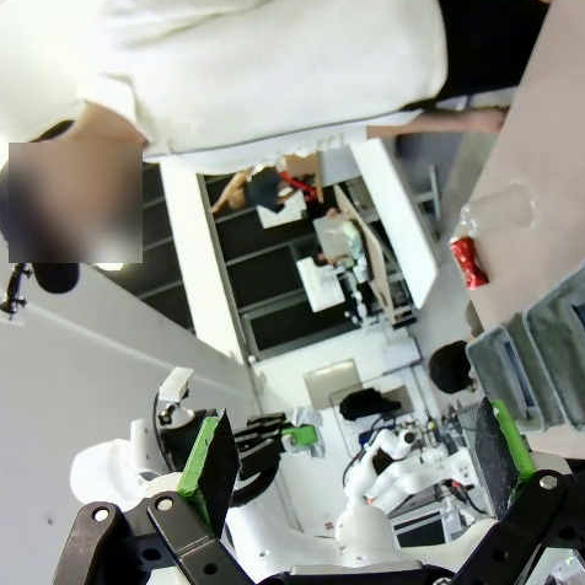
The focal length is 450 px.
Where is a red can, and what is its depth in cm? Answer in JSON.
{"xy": [467, 253], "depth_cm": 99.3}
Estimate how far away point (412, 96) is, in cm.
68.1
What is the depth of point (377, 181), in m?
2.474
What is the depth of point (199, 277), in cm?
521.0
